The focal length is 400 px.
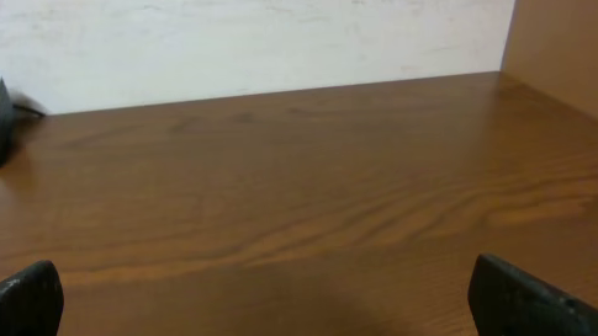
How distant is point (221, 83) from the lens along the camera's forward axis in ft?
1.943

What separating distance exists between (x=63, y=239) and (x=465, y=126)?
0.484 meters

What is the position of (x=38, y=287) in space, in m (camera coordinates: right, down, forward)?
(-0.054, 0.025, 0.079)

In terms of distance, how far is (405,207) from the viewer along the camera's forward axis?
39.4 centimetres

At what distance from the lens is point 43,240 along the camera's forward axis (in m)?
0.335

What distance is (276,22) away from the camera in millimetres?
568

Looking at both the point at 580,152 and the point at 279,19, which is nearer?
the point at 580,152

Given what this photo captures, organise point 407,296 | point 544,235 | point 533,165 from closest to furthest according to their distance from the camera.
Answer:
1. point 407,296
2. point 544,235
3. point 533,165

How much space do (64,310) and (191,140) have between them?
25.5 cm

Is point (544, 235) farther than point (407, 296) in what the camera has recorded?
Yes

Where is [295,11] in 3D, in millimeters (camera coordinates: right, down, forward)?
(-6, -225, 567)

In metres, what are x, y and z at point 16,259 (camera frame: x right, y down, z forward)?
(-0.238, 0.077, 0.316)

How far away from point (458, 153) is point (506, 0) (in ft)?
1.077

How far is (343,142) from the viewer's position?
1.632ft

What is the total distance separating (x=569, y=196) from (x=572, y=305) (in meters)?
0.404

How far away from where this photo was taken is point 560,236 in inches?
14.44

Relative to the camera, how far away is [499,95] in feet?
2.057

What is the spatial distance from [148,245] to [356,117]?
330 mm

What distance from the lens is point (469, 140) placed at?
1.666 feet

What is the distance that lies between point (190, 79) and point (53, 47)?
18.9cm

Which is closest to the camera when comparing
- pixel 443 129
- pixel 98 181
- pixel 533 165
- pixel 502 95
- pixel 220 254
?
pixel 220 254

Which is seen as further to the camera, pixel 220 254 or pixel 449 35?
pixel 449 35

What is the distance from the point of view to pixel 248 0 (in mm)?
540
